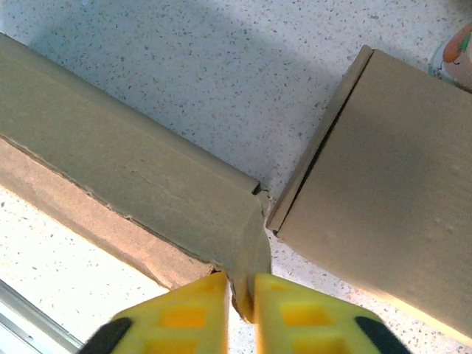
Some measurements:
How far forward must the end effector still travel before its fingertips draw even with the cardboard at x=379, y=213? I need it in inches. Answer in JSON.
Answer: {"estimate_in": 4.3}
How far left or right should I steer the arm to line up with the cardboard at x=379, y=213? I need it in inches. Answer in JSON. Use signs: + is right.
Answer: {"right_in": 4.0}
